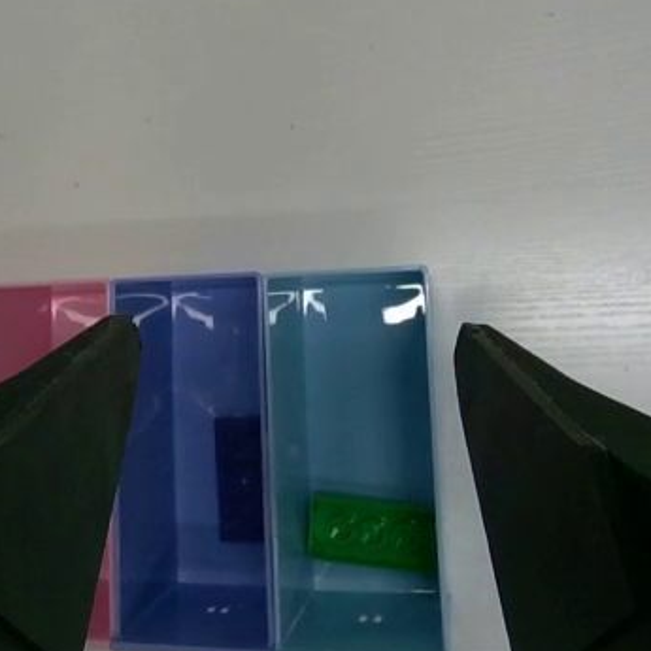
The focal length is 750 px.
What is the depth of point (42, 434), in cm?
9.4
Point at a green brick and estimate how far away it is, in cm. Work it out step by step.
Position in the image: (351, 531)
Opposite edges: (310, 524), (435, 540)
Size in pixels = sqrt((435 - 310)**2 + (540 - 524)**2) = 126 px
True size ~ 6.3 cm
Distance = focal length * true size / size in pixels = 750 * 6.3 / 126 = 37.5 cm
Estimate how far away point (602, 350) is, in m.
0.37
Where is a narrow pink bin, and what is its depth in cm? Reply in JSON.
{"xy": [23, 323], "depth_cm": 40.0}
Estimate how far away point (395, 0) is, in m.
0.41
